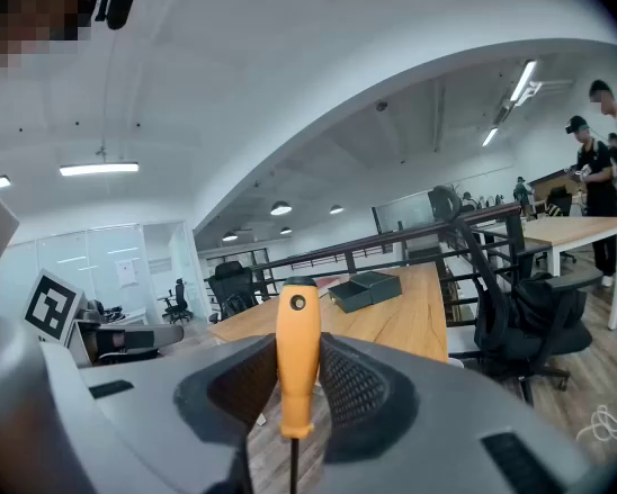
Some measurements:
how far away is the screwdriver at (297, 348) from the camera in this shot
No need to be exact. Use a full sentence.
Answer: The range from the camera to the screwdriver at (297, 348) is 0.10 meters.
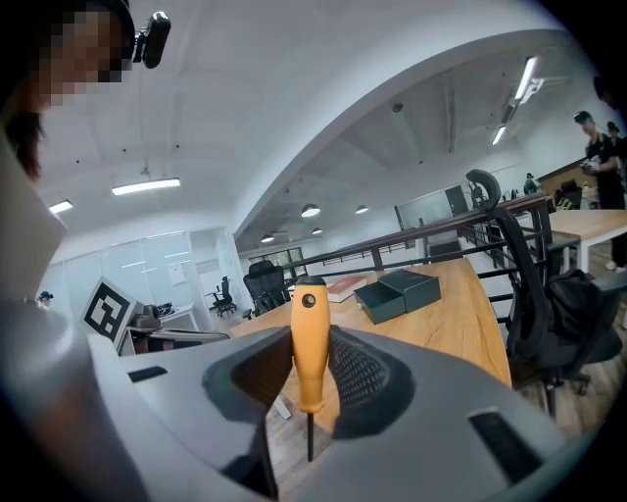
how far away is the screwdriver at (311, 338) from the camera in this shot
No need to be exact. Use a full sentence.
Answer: The range from the camera to the screwdriver at (311, 338) is 0.10 meters.
